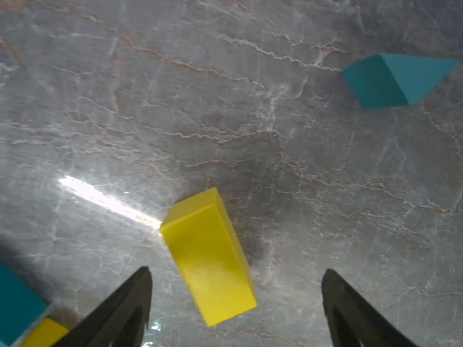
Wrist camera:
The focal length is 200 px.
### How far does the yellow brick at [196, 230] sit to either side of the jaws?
Left: 0.7 in.

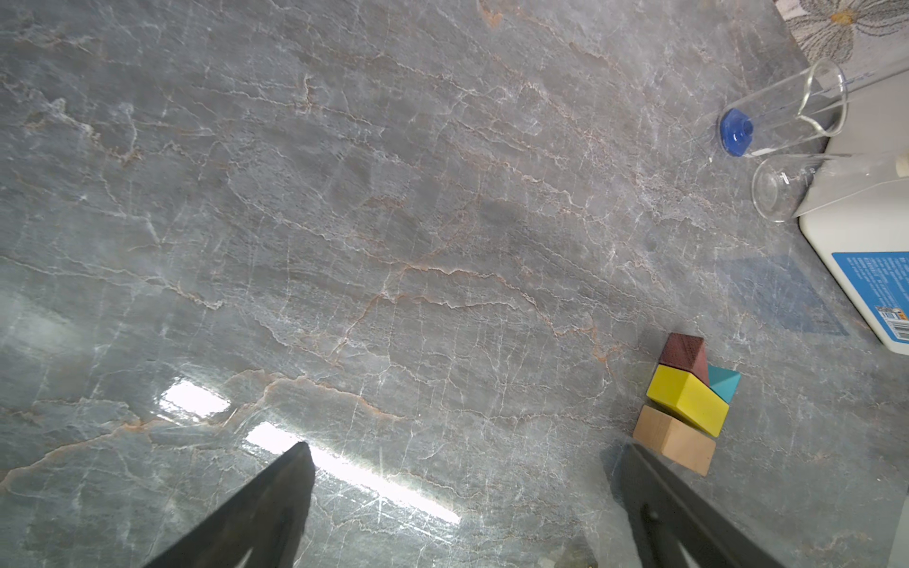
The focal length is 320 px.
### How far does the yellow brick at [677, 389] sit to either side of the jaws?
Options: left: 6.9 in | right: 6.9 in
right: 6.9 in

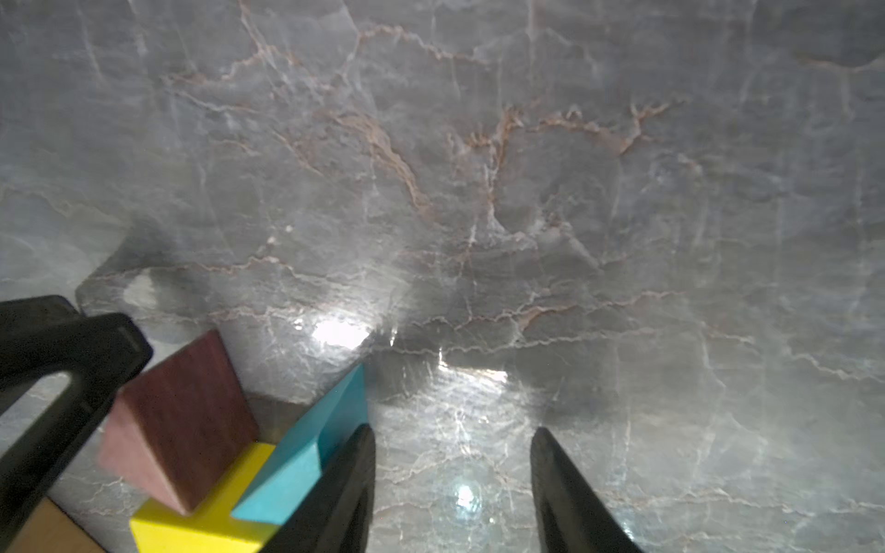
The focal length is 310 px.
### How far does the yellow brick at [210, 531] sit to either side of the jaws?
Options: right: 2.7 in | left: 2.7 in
left: 2.7 in

